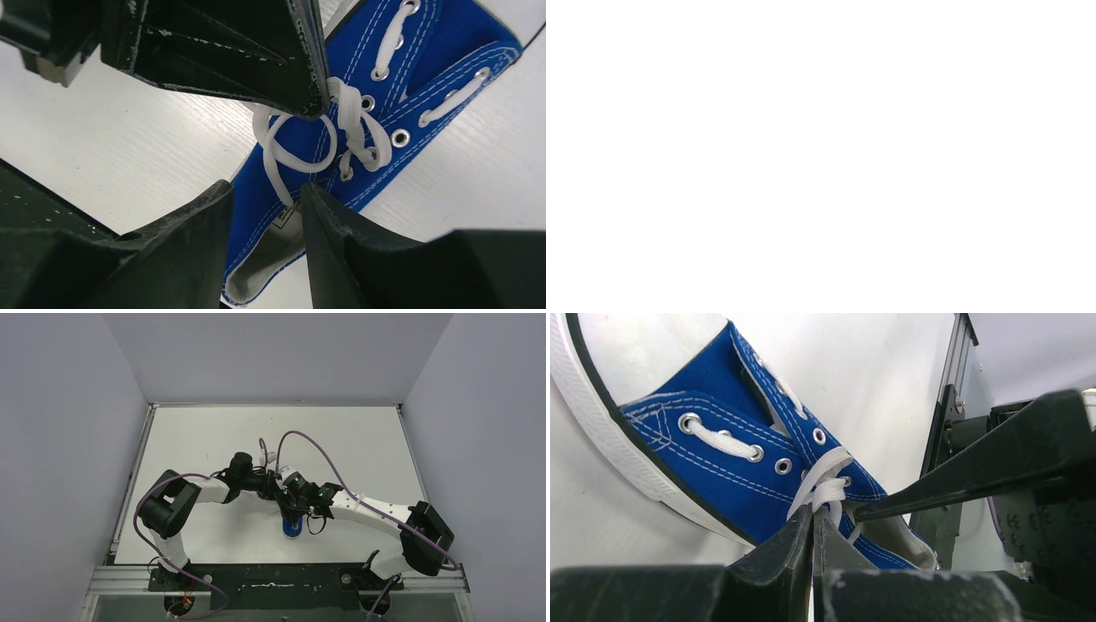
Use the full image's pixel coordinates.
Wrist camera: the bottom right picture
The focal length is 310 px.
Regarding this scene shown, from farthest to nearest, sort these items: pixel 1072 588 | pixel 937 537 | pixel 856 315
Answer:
pixel 937 537 → pixel 856 315 → pixel 1072 588

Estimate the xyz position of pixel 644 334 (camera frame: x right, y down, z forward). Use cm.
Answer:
(-7.1, -5.3, 12.5)

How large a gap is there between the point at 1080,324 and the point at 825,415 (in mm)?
571

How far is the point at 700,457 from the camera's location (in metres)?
0.144

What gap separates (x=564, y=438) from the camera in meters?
0.133

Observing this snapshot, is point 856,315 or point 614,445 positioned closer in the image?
point 614,445

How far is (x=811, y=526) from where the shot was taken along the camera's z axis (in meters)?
0.115

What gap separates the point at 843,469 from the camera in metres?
0.177

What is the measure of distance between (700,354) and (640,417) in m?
0.037

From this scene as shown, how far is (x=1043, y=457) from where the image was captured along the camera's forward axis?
98 millimetres

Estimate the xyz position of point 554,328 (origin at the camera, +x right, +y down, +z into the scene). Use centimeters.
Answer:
(-9.6, -5.0, 11.3)

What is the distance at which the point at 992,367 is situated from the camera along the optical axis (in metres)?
0.668

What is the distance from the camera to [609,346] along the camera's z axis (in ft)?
0.388

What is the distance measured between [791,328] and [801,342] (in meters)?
0.013

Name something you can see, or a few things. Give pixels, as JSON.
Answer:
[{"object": "white lace", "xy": [825, 492]}]

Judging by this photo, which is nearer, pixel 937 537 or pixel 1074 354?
pixel 937 537

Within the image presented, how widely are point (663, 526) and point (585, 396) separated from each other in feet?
0.230

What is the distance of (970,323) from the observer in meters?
0.616
